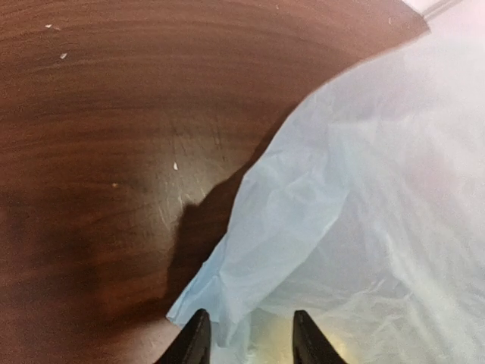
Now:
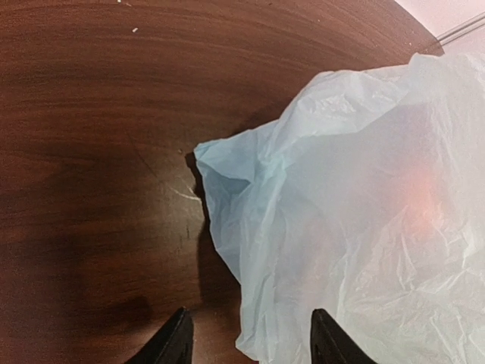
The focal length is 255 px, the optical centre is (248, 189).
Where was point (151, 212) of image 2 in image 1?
[92, 253]
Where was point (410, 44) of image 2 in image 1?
[389, 22]
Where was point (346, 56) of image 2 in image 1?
[312, 43]
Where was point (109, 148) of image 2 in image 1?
[45, 191]
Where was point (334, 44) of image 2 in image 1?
[297, 31]
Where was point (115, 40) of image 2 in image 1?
[44, 71]
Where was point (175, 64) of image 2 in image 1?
[105, 86]
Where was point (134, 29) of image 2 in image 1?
[63, 56]
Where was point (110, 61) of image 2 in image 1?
[39, 96]
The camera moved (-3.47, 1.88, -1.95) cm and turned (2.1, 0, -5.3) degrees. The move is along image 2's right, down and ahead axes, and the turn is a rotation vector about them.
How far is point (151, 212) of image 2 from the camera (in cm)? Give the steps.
In image 1: (92, 253)
Lens distortion: too large to triangulate
Depth ≈ 14.1 cm
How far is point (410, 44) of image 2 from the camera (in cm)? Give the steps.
In image 1: (389, 22)
Lens distortion: too large to triangulate
Depth ≈ 38.5 cm
